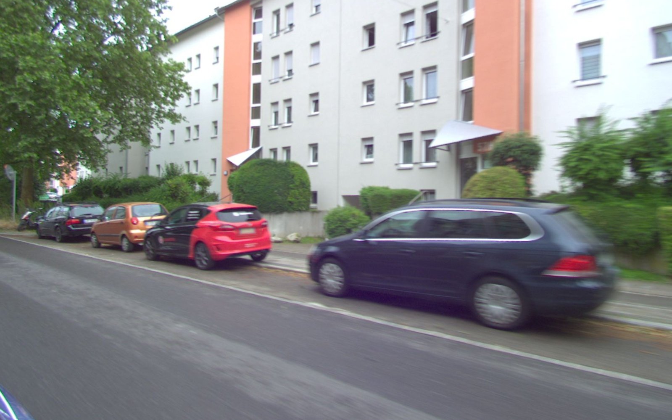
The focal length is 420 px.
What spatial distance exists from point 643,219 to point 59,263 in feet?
47.5

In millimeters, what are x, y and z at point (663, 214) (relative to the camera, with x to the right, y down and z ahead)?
(6896, 92, 8839)

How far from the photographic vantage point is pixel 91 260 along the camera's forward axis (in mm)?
10631

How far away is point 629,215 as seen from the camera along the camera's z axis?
11.1 metres

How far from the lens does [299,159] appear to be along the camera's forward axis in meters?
22.9

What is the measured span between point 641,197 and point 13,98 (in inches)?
921

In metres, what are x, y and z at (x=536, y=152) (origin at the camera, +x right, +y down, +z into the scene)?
(5.77, -1.60, 11.98)

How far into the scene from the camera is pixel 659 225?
9302mm

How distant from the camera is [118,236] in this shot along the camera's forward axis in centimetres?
1293

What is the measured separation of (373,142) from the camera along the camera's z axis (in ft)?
63.9

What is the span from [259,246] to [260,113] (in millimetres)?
19865

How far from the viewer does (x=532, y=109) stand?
1581cm

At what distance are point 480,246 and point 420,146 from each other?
44.1 feet

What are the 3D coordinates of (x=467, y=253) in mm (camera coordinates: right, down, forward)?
(1570, 505, 5043)

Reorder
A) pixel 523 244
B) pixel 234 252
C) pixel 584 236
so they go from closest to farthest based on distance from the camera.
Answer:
pixel 584 236, pixel 523 244, pixel 234 252

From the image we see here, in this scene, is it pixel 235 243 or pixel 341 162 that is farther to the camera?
pixel 341 162

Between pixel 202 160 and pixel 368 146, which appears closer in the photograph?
pixel 368 146

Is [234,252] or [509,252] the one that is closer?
[509,252]

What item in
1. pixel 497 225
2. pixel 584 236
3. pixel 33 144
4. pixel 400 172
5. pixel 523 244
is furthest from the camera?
pixel 33 144

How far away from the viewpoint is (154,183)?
92.4ft

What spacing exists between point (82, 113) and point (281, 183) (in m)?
10.0

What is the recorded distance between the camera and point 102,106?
23190mm

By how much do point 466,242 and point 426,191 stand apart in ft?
33.6
